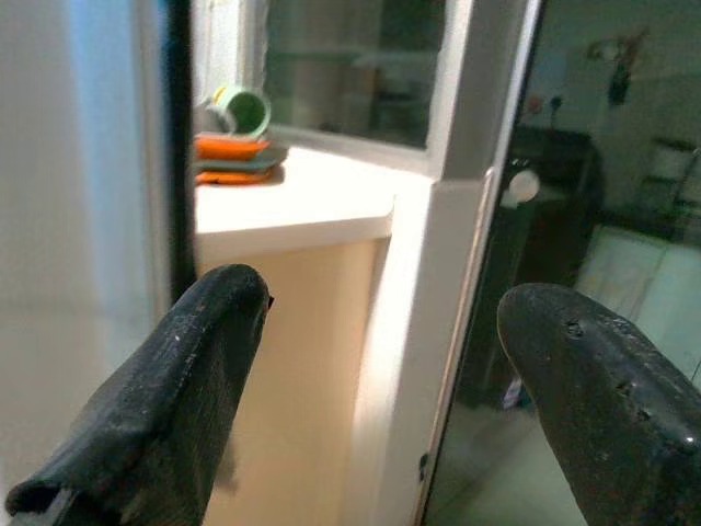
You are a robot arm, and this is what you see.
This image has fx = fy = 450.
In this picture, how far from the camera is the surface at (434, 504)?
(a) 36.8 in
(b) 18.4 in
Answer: a
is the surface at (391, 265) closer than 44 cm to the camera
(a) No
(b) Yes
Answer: a
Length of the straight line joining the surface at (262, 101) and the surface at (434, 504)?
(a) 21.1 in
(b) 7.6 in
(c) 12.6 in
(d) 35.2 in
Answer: d
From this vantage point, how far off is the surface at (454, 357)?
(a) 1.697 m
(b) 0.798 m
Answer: b
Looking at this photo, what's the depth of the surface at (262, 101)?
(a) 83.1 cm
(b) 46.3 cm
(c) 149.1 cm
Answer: a
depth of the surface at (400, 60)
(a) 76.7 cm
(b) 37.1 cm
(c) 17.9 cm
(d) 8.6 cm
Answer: a
